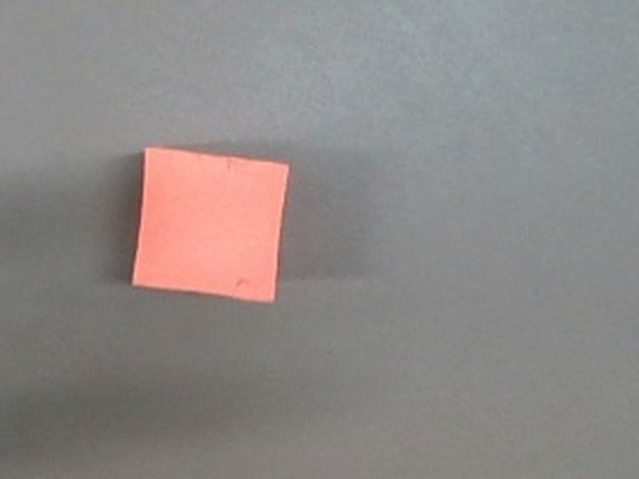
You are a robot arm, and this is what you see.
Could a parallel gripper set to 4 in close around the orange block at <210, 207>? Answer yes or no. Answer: yes
